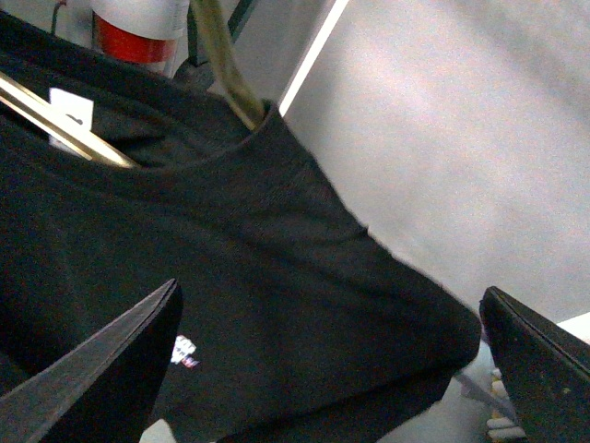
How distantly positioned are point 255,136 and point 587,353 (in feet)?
0.346

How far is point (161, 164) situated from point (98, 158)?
3.1 centimetres

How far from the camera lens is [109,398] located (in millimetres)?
68

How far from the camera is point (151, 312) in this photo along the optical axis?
0.082 meters

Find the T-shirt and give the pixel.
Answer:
(277, 259)

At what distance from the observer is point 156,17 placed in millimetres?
394

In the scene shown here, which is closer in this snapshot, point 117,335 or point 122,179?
point 117,335

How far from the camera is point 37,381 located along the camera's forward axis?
0.061 metres

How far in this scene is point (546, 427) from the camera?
78 mm

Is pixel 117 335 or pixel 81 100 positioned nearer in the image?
pixel 117 335

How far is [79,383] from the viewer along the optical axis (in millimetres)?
62

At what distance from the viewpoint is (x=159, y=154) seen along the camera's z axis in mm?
166

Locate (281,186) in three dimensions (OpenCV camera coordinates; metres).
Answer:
(-0.005, -0.014, 0.132)

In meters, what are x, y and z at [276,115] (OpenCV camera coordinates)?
(-0.006, -0.037, 0.122)

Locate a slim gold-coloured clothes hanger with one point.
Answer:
(84, 138)

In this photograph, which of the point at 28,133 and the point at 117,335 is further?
the point at 28,133

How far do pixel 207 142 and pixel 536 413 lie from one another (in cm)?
13.6

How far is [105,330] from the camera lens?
0.073 metres

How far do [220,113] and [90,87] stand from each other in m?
0.073
